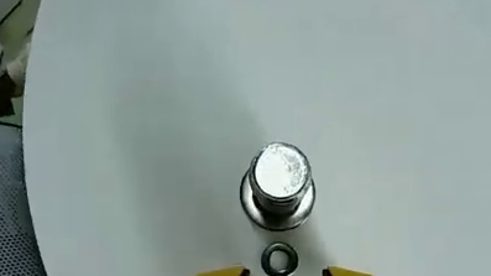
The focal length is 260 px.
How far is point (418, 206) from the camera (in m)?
0.140
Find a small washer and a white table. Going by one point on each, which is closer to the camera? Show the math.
Small washer: at (280, 259), depth: about 13.3 cm
White table: at (428, 57), depth: about 17.1 cm
Comparison: 13.3 < 17.1
Closer: small washer
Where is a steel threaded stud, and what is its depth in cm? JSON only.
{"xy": [280, 183], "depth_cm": 7.7}
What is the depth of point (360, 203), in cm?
14.1
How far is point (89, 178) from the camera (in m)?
0.145
